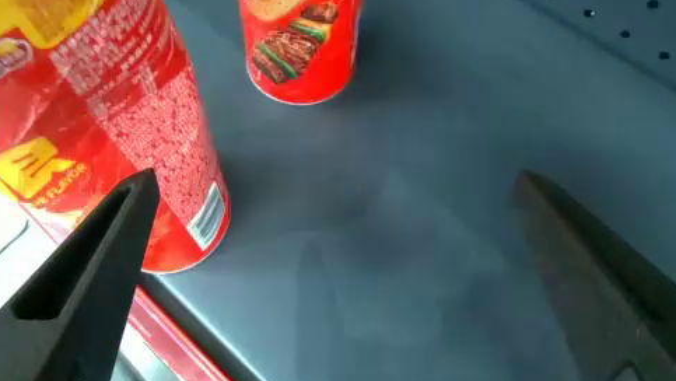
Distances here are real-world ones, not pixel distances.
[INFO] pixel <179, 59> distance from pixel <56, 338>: 9.5cm
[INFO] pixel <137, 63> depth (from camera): 11.9cm
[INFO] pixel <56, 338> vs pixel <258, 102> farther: Pixel <258, 102>
